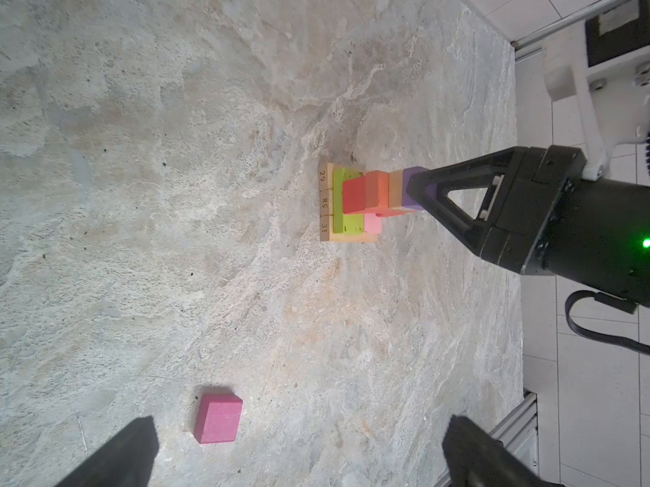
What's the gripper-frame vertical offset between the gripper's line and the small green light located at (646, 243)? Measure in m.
0.018 meters up
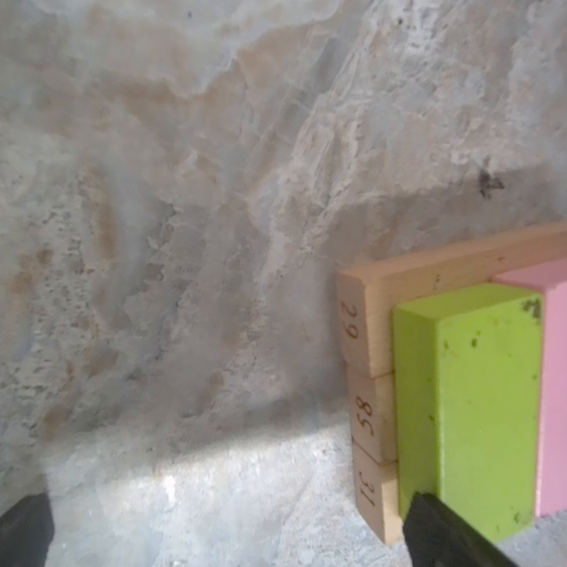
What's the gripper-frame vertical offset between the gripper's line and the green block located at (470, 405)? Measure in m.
0.025 meters up
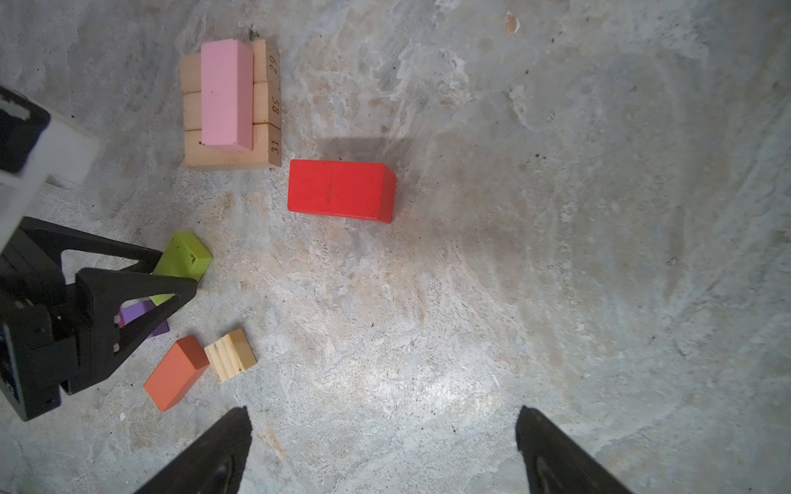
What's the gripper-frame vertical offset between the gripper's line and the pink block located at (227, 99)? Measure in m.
0.096 meters up
